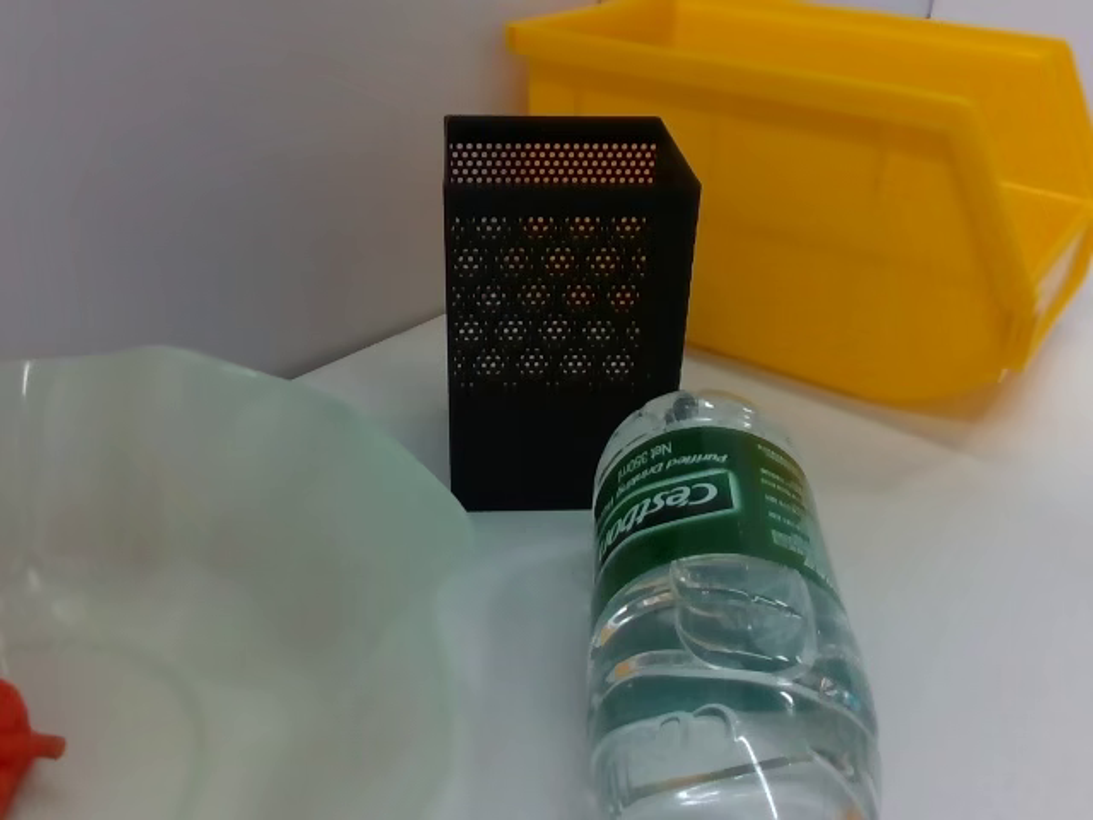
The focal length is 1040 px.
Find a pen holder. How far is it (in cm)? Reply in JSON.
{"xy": [562, 308], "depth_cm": 30.2}
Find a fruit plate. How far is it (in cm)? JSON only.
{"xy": [224, 562], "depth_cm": 29.6}
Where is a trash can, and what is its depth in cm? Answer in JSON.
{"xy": [822, 187], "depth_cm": 37.0}
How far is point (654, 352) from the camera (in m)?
0.308
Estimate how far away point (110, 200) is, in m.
0.327
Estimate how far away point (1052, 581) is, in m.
0.315
